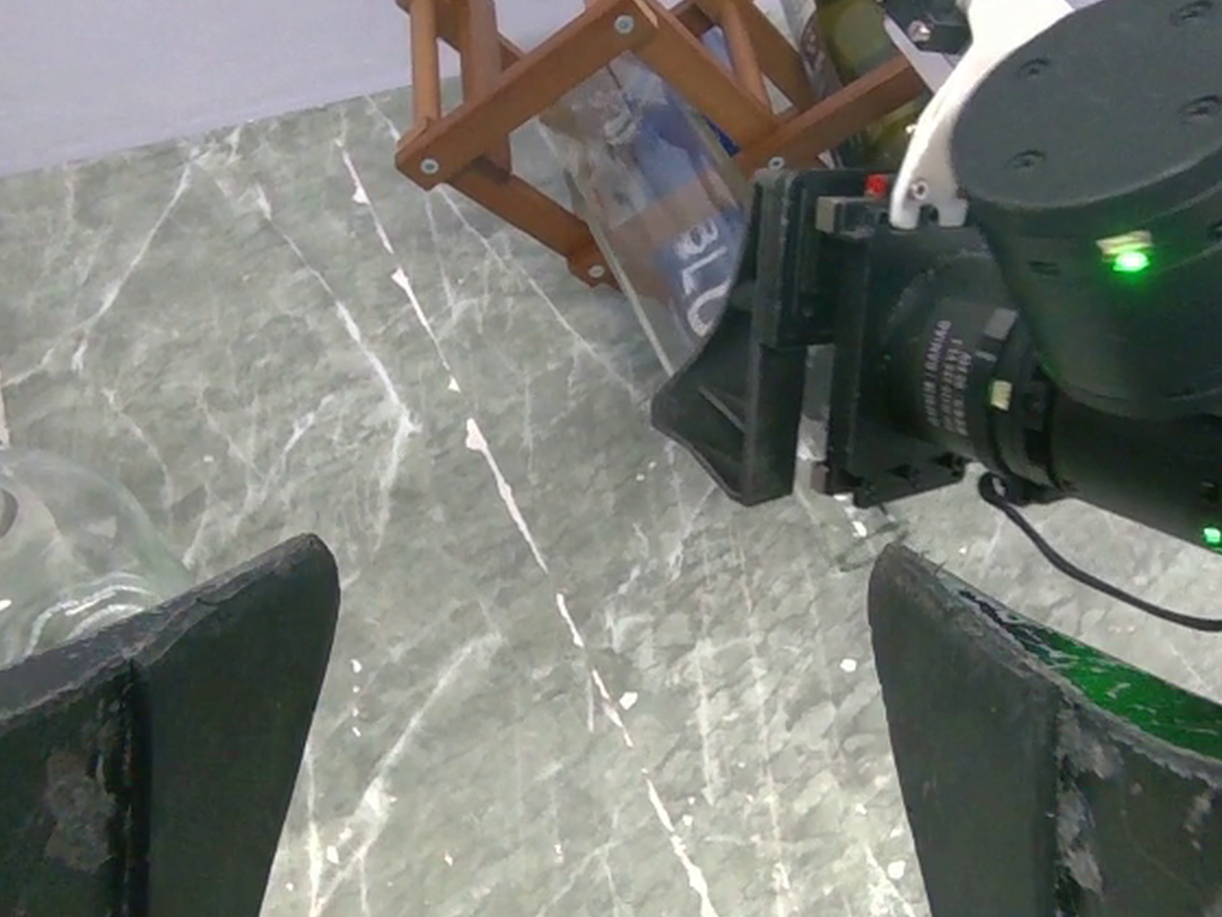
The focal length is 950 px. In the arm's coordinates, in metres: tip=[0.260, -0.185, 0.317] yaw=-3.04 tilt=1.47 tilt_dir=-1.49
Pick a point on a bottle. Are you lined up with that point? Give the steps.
Bottle: pixel (7, 557)
Going straight down, the gripper lands at: (526, 875)
Error right in the picture ≈ -0.173 m
Error up in the picture ≈ 0.062 m
Picture right, in the arm's axes = (cos(yaw), sin(yaw)) = (cos(-3.04), sin(-3.04)) = (-0.995, -0.101)
Picture up, in the arm's axes = (-sin(yaw), cos(yaw)) = (0.101, -0.995)
Move = error right × picture right + error up × picture up = -0.173 × (-0.995, -0.101) + 0.062 × (0.101, -0.995) = (0.178, -0.044) m
Target = tip + move = (0.260, -0.185) + (0.178, -0.044) = (0.438, -0.229) m
Distance to move = √(0.178² + (-0.044)²) = 0.183 m
Lined up (within 0.02 m)? 0.183 ≥ 0.02, so no
